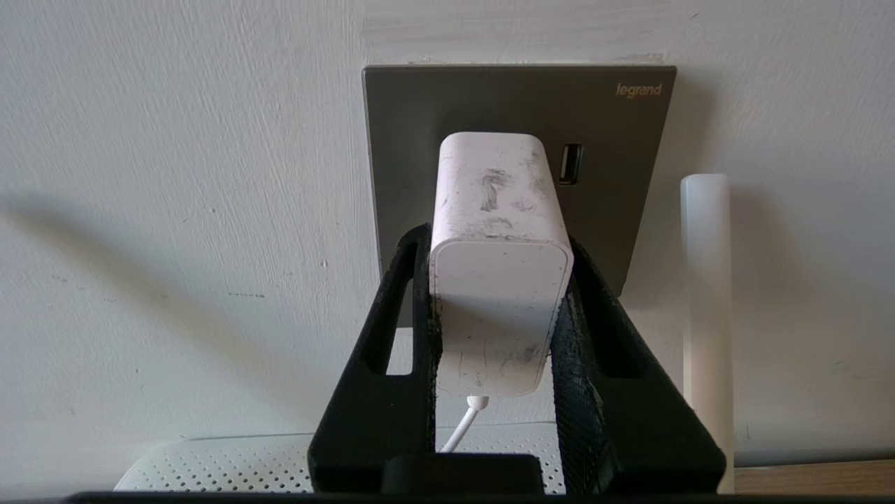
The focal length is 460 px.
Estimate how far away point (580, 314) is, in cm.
9.4
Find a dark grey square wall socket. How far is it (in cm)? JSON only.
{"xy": [591, 109], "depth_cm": 12.8}
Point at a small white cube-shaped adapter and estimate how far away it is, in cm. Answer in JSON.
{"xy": [501, 260], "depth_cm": 9.5}
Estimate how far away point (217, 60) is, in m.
0.13
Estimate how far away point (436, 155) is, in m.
0.13
